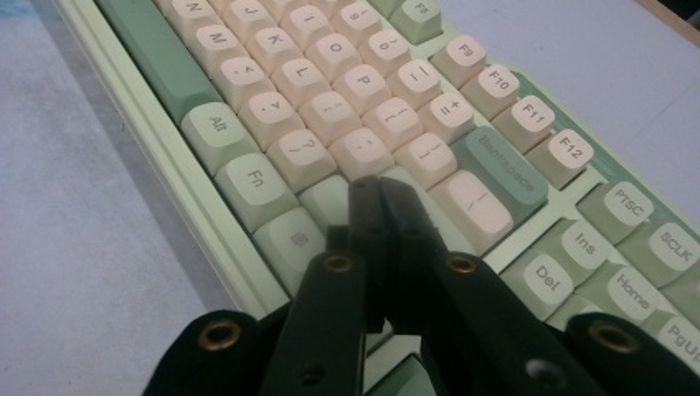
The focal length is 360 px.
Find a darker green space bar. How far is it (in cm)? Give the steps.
Pixel: (184, 88)
Opposite edges: (137, 64), (177, 38)
Apparent size = sqrt((177 - 137)^2 + (64 - 38)^2) = 48 px
Actual size ≈ 1.7 cm
Distance = focal length * actual size / apparent size = 360 * 1.7 / 48 = 12.8 cm
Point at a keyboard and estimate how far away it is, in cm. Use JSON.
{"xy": [284, 96], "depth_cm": 13.1}
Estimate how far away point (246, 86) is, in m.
0.124
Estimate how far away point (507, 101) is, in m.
0.141
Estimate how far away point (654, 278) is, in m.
0.121
